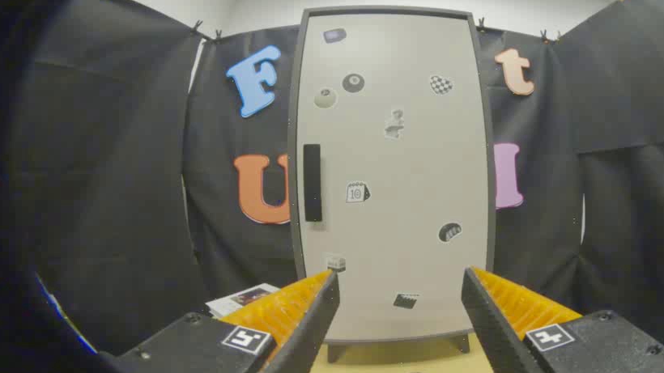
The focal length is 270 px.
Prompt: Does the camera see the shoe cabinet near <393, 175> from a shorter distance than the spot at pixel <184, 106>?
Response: Yes.

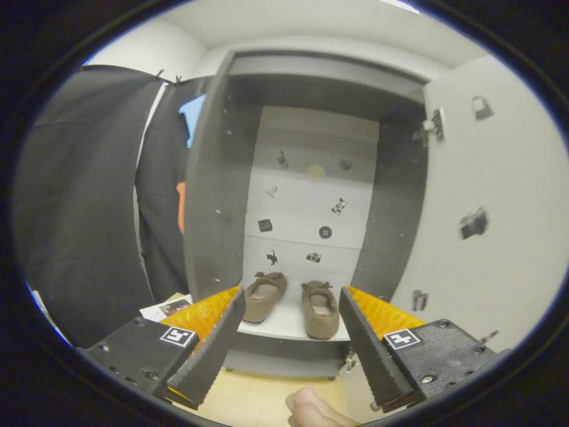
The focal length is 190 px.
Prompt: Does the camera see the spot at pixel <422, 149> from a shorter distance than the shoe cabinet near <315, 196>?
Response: Yes.

